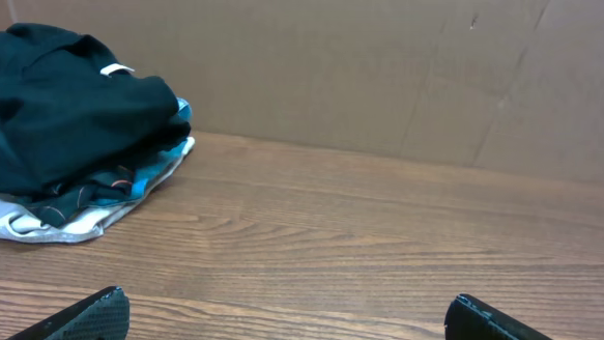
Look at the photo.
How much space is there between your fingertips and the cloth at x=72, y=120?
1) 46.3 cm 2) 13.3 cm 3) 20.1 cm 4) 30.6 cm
4
